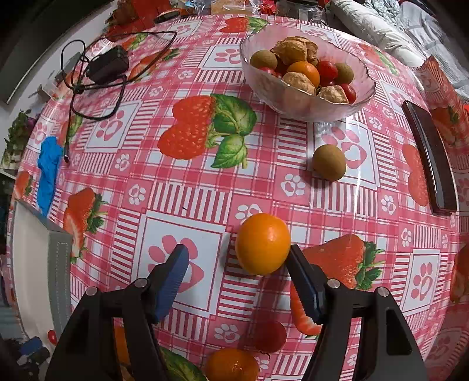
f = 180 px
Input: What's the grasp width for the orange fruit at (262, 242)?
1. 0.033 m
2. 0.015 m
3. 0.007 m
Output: 1
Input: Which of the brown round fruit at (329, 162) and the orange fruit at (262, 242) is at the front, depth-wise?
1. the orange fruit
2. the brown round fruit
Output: 1
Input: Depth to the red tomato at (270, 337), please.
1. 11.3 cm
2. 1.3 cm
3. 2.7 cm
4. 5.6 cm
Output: 1
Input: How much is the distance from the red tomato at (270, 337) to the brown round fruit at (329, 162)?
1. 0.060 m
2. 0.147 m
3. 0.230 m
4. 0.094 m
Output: 2
